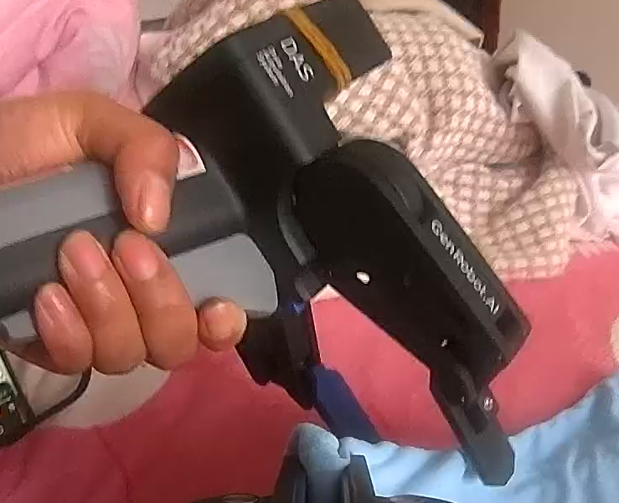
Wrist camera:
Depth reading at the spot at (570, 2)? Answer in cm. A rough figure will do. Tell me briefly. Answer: Estimated at 175 centimeters.
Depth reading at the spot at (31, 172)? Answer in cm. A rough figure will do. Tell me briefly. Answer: Estimated at 18 centimeters.
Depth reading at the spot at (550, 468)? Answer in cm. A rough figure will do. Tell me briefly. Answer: Estimated at 27 centimeters.
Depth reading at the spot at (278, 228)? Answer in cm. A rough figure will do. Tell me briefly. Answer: Estimated at 20 centimeters.
